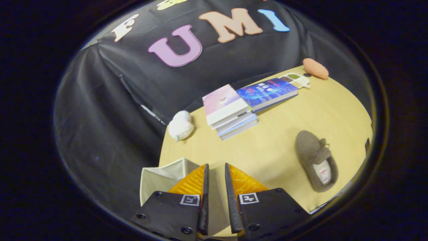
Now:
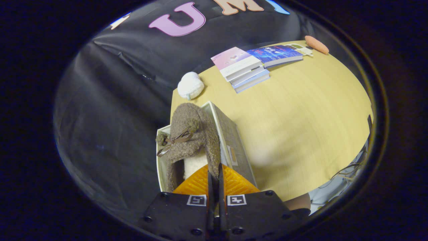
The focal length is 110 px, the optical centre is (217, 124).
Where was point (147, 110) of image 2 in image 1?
[141, 141]
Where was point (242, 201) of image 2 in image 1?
on the gripper
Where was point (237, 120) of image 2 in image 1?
[218, 167]
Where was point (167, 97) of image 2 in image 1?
[160, 131]
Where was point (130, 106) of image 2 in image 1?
[124, 136]
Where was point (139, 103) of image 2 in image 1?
[133, 134]
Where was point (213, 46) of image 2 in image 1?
[209, 81]
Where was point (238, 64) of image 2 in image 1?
[224, 110]
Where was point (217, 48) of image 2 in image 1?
[212, 84]
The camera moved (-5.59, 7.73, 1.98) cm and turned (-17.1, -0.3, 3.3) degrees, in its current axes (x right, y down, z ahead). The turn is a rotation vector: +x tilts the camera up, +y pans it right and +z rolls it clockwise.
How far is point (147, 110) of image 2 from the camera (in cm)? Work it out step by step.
Same point in image 1: (141, 141)
Lens distortion: too large to triangulate
Estimated depth ≈ 56.8 cm
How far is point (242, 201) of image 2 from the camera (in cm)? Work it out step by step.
Same point in image 1: it moves with the camera, so can't triangulate
Estimated depth ≈ 6.0 cm
